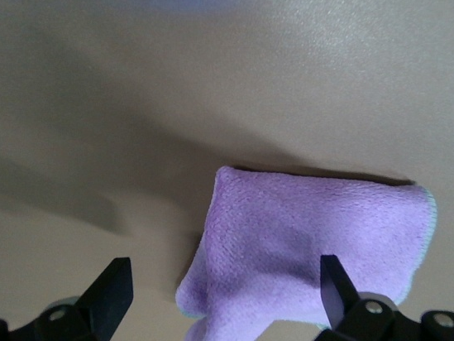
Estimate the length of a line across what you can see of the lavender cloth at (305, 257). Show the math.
Actual size ~ 7.6 cm
Edge pixels: (299, 320), (313, 177)
Size in pixels = sqrt((313 - 299)**2 + (320 - 177)**2) = 144 px
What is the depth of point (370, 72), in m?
0.149
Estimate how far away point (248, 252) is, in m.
0.151
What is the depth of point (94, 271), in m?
0.190
